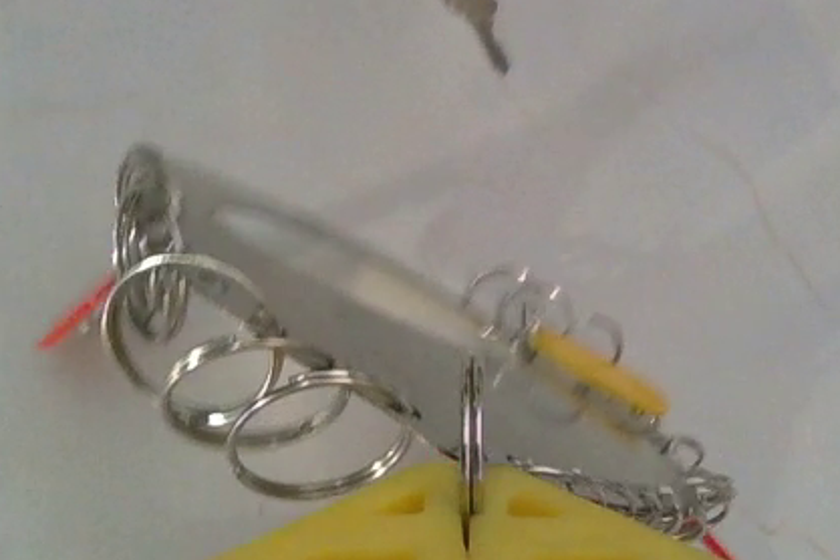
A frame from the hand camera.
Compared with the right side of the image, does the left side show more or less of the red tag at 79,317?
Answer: more
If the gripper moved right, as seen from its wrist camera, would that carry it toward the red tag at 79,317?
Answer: no
